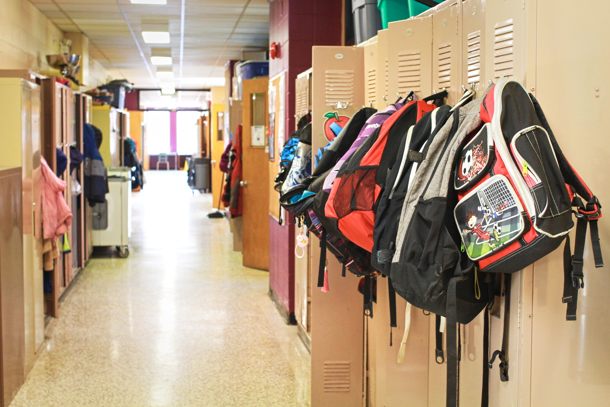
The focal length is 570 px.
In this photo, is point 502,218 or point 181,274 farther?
point 181,274

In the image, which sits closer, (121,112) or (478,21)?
(478,21)

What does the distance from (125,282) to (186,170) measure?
17561 millimetres

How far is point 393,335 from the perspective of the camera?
2.26m

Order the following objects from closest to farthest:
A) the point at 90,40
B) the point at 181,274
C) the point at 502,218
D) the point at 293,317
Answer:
the point at 502,218 → the point at 293,317 → the point at 181,274 → the point at 90,40

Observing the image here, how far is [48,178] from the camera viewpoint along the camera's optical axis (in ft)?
13.0

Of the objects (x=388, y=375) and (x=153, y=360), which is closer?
(x=388, y=375)

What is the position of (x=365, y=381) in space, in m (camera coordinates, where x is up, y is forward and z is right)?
(-0.94, 2.98, 0.32)

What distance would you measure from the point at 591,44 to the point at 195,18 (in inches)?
241

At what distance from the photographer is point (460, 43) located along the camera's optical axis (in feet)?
6.57

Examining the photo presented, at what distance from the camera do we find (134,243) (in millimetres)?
7898

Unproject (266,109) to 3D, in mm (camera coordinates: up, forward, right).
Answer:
(988, 5980, -401)

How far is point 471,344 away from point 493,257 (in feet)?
2.00

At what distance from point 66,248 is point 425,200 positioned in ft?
12.6

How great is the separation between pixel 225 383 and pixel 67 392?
90 centimetres

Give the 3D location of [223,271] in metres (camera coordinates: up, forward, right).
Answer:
(-0.76, 6.31, -0.91)

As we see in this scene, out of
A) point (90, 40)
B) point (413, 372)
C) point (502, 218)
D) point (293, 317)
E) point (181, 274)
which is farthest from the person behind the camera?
point (90, 40)

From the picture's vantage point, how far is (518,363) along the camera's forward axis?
5.23 ft

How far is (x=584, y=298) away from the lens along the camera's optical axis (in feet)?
5.21

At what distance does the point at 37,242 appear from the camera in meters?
3.77

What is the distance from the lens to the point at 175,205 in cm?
1238

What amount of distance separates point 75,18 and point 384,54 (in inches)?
229

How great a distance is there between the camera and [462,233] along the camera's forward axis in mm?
1495
